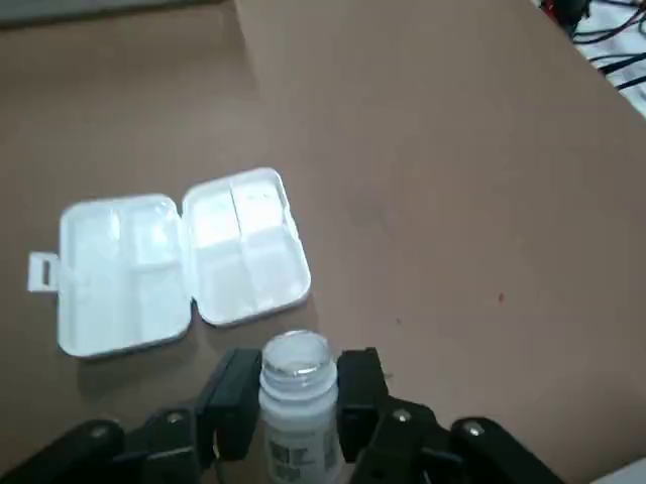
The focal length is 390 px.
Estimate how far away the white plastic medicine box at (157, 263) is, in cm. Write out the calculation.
Actual span ≈ 16.0 cm
Edges: (36, 291), (297, 233)
Span in the image = √((297 - 36)² + (291 - 233)²) = 267 px
Distance = focal length · actual span / span in the image = 390 · 16.0 / 267 = 23.4 cm
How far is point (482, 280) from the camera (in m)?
0.284
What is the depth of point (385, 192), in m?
0.318
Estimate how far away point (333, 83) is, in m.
0.376
